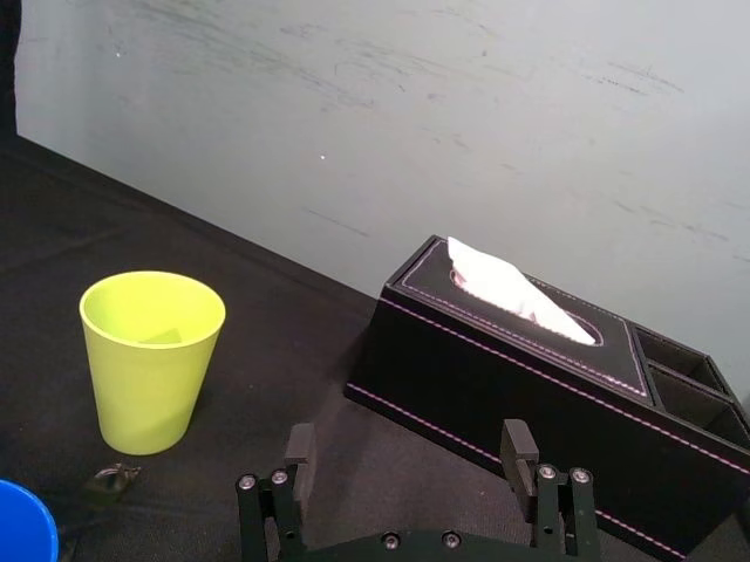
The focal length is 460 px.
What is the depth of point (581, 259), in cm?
63.1
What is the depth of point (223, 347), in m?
0.34
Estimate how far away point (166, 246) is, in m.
0.43
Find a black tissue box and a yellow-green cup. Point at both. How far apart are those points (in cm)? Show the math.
Black tissue box: at (636, 409), depth ~ 25.7 cm
Yellow-green cup: at (152, 322), depth ~ 25.3 cm
Offset in the image plane ~ 27.4 cm
Depth offset = 25.7 - 25.3 = 0.4 cm
Total distance = sqrt(offset in the image plane**2 + depth offset**2) = sqrt(27.4**2 + 0.4**2) = 27.4 cm
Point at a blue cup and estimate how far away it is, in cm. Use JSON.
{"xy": [27, 523], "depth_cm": 13.3}
